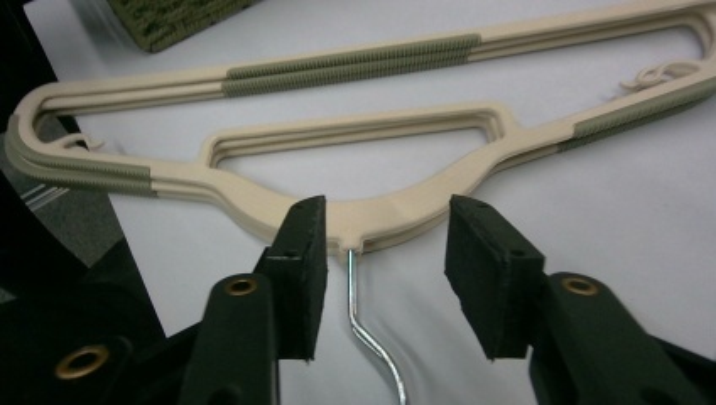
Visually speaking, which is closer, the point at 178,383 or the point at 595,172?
the point at 178,383

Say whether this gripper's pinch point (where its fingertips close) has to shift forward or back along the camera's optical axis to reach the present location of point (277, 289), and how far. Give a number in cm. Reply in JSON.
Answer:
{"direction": "back", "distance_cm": 3.9}

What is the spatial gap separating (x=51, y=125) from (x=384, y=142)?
0.216 meters

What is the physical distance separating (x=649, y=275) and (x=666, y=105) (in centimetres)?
9.1

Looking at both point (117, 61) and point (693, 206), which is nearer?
point (693, 206)

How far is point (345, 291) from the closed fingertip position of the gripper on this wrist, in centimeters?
5.0

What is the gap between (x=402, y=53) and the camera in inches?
8.34

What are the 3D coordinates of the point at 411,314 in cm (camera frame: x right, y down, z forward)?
(2.1, 4.3, 14.1)

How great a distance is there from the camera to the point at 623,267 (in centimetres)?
13.9

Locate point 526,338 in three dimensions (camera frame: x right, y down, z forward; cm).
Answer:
(3.4, 2.8, 7.5)

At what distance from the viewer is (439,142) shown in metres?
0.186

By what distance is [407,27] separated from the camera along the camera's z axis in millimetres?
243

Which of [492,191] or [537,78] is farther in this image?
[537,78]

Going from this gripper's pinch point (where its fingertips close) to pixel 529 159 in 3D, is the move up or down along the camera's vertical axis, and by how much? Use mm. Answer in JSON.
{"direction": "up", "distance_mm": 26}

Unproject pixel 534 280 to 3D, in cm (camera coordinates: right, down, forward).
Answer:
(3.4, 1.5, 7.1)

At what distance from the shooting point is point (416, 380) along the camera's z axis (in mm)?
128

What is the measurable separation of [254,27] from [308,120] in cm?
12.3

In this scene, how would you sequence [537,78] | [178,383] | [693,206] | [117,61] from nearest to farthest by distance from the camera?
1. [178,383]
2. [693,206]
3. [537,78]
4. [117,61]

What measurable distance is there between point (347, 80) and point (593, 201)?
14.5 centimetres

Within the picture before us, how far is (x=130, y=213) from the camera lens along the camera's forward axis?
0.189 m

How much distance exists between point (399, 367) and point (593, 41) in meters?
0.210

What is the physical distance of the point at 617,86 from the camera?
189 mm

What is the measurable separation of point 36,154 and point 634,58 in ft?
1.107

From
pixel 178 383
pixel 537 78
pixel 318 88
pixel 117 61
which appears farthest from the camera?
pixel 117 61

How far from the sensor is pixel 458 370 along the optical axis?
5.05 inches

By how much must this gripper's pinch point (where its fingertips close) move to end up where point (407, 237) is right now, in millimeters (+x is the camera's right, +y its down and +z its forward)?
(13, 9, 45)

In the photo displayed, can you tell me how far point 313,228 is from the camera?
0.283ft
